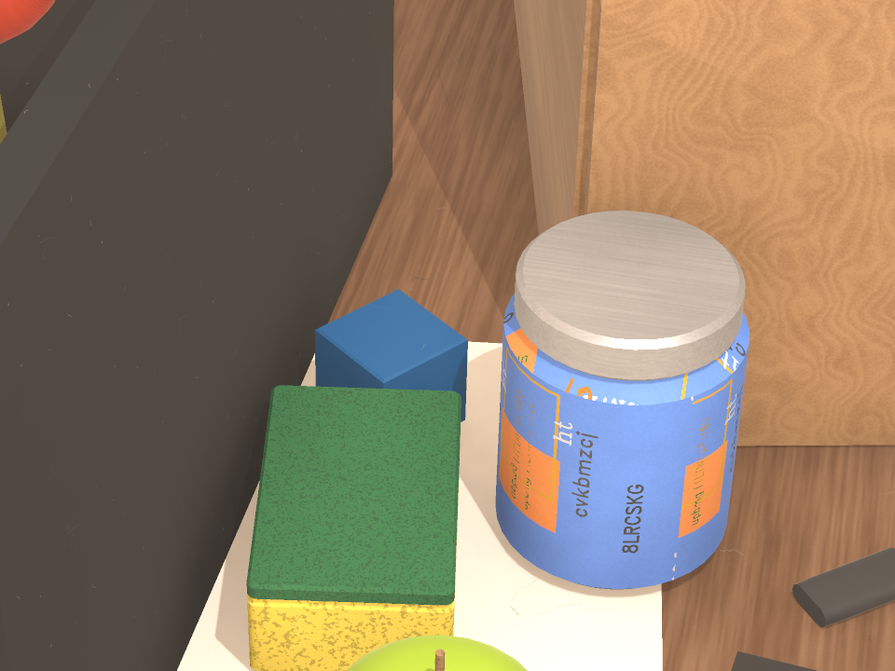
Can you measure the jar seen at (620, 399) to the sponge seen at (352, 525)? 8.8 centimeters
How far does the camera sit from the jar seen at (620, 399)? 71.8 centimeters
Report the depth value at the sponge seen at (352, 525). 73.8 centimeters
Estimate the real-world distance between the point at (420, 399) and the point at (429, 16). 30.0 centimeters
Quick one: depth of the point at (420, 399)? 78.4 centimeters
the depth at the point at (564, 317)? 71.7 centimeters
